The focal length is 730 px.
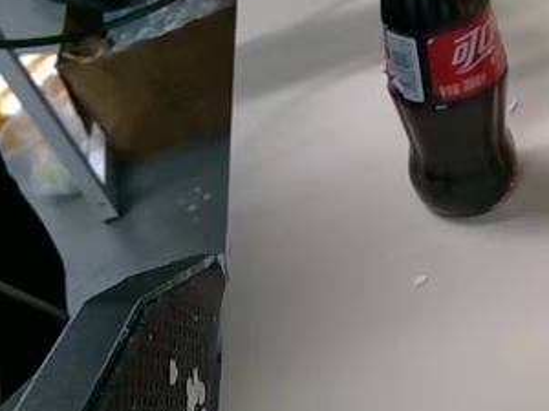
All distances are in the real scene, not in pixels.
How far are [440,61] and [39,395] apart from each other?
0.272 metres

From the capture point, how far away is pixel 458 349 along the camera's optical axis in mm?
318

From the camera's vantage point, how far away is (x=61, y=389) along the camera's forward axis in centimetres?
6.7

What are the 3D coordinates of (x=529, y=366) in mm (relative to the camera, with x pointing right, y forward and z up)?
(110, 300, -70)

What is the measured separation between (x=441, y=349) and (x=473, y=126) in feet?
0.346

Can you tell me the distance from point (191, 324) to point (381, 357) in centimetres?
25.6

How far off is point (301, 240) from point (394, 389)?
0.111 metres

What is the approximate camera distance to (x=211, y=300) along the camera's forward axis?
0.307ft

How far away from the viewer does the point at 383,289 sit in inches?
14.02

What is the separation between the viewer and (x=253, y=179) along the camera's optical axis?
44.6 cm

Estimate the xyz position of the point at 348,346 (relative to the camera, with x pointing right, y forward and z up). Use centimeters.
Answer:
(3.5, 34.0, -6.7)

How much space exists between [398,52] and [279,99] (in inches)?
7.35

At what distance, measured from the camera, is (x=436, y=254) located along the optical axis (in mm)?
360

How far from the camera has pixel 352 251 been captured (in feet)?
1.248

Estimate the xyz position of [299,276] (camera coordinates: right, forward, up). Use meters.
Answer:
(0.013, 0.380, -0.037)

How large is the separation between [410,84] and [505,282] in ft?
0.343

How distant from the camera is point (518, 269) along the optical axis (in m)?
0.338

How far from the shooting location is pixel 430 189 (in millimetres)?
365
